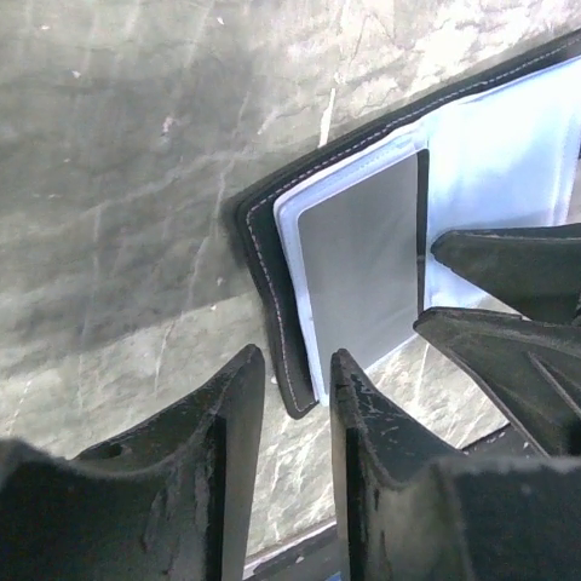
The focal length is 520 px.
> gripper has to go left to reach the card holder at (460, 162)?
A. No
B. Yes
A
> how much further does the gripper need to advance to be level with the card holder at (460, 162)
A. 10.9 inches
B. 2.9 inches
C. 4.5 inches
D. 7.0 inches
B
